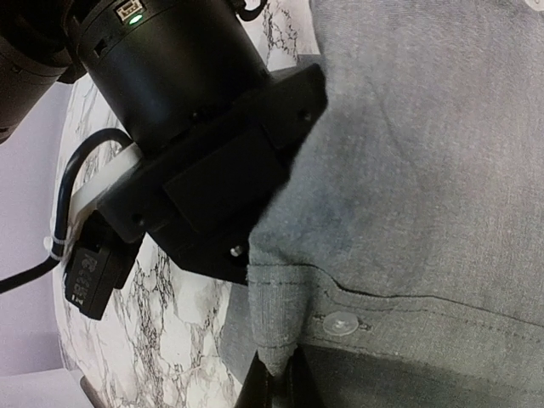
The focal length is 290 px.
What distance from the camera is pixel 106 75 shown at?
76 millimetres

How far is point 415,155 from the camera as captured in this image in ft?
0.359

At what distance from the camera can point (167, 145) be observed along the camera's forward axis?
0.082 meters

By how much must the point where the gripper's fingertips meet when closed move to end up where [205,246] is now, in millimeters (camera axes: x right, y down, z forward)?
(-26, -41, 3)

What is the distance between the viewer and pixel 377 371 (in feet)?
0.353

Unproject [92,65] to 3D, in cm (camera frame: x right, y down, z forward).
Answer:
(-6.5, -5.0, 7.7)

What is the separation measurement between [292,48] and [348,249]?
0.139m

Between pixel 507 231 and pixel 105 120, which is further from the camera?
pixel 105 120

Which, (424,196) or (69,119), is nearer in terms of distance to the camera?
(424,196)

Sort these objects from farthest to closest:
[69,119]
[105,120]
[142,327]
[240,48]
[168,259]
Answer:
[69,119] > [105,120] > [142,327] > [168,259] > [240,48]

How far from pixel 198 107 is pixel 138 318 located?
0.245m

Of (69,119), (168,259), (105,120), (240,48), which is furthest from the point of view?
(69,119)

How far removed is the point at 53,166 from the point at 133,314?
1.080ft

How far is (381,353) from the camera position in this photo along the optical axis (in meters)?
0.108

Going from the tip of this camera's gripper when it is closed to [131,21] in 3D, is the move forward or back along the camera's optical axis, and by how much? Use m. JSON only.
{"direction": "back", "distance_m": 0.027}

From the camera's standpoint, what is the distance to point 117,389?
28.3 cm

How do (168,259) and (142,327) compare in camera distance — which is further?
(142,327)

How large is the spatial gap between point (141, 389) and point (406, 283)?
306mm

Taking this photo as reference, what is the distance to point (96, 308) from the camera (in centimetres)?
10.8

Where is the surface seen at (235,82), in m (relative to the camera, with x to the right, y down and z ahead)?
(-0.013, -0.039, 0.080)

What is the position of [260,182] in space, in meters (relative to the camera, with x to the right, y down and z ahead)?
(-0.005, -0.008, 0.089)

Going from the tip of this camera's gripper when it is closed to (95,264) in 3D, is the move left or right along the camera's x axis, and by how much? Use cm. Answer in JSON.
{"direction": "left", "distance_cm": 7.7}

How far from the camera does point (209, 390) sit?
0.204 metres

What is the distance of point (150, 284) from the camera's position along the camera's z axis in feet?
0.777

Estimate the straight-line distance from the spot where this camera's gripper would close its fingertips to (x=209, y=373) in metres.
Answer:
0.147

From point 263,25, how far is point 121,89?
0.496ft
